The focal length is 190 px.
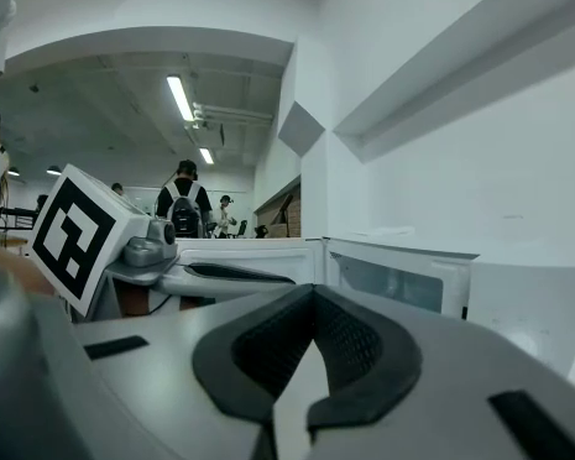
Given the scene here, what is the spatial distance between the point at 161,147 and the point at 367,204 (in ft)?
19.662

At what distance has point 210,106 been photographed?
8.713 ft

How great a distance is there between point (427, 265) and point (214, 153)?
18.503ft

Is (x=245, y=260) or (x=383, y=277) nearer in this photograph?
(x=245, y=260)

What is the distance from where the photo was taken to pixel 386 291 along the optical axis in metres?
0.517

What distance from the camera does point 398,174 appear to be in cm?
61.6

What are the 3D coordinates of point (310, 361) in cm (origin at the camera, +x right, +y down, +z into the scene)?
(4.0, 28.1, 36.6)

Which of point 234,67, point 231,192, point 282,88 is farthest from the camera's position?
point 231,192

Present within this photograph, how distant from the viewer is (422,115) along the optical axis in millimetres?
460

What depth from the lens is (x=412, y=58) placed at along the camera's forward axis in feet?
0.985

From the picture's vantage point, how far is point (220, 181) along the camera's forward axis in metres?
5.051

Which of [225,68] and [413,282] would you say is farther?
[225,68]

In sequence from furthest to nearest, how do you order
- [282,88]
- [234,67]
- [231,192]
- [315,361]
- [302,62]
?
[231,192]
[234,67]
[282,88]
[302,62]
[315,361]

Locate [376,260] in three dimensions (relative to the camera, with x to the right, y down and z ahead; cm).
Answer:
(14.1, 5.3, 28.0)

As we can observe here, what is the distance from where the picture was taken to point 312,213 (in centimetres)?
99.1

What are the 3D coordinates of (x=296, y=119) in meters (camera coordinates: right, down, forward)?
(0.032, -0.584, 0.879)

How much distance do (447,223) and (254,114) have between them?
332.1 centimetres

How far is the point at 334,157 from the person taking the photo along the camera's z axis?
0.801 m

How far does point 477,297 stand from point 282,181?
6.847 ft

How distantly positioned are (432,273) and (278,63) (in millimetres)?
1509

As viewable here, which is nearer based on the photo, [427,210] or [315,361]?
[315,361]

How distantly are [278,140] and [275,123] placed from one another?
65.9 centimetres

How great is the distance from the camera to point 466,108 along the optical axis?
0.994 feet
